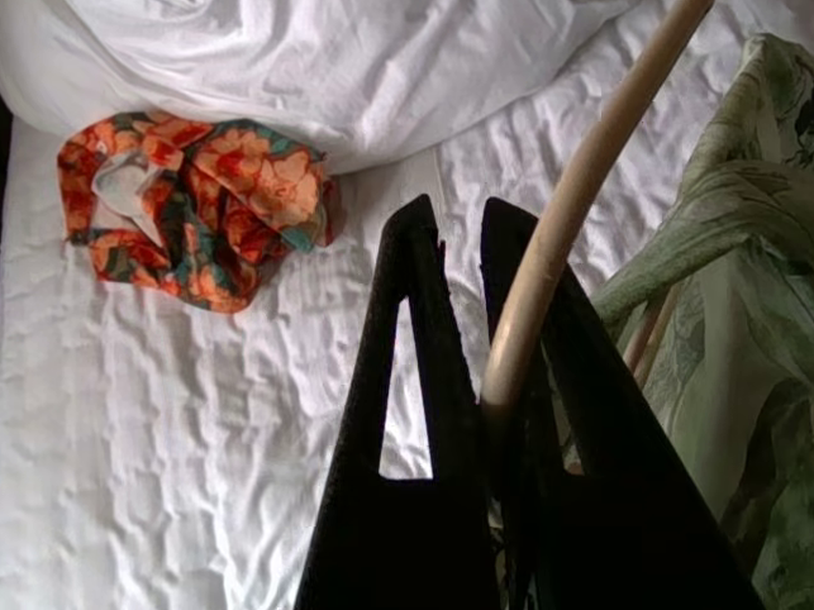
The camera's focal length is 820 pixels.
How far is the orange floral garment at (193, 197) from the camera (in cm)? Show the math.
Actual size ≈ 22.4 cm
Edge pixels: (185, 300), (200, 123)
Apparent size = √((200 − 185)² + (300 − 123)²) = 178 px
Depth = focal length × actual size / apparent size = 820 × 22.4 / 178 = 103.2 cm
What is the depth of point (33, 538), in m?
0.972
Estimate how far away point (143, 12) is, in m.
0.944
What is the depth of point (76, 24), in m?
1.093
